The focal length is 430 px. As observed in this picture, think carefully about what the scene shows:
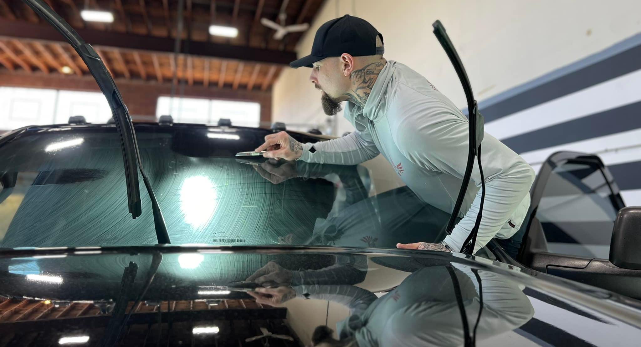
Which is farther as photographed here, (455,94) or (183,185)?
(455,94)

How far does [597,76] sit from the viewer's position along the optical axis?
2580 mm

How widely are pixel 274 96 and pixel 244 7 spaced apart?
180 inches

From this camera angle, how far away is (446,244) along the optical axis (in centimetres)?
108

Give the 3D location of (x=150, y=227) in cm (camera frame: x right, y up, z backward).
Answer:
(-41, -13, -103)

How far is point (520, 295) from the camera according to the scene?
68 centimetres

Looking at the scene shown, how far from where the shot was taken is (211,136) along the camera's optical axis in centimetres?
138

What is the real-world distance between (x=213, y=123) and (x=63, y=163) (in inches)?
20.3

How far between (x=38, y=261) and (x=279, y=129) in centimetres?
91

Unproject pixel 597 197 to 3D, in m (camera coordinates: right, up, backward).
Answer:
(1.62, -0.14, -2.49)

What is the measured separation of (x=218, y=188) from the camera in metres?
1.17

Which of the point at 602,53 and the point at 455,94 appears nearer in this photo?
the point at 602,53

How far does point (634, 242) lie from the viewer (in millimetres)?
886

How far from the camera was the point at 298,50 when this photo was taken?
10.5 metres

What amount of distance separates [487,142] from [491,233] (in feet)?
0.81

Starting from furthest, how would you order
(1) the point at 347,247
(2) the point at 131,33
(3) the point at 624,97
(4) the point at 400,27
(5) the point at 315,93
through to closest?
(2) the point at 131,33, (5) the point at 315,93, (4) the point at 400,27, (3) the point at 624,97, (1) the point at 347,247

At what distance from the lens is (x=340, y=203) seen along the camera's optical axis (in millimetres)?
1269

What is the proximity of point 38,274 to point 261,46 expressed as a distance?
10.4 meters

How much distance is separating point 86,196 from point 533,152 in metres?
3.02

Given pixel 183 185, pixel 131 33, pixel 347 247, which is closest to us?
pixel 347 247

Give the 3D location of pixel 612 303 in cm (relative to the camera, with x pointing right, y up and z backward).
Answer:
(46, -20, -67)

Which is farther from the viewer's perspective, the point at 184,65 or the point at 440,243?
the point at 184,65

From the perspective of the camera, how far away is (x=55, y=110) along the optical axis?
11586 mm
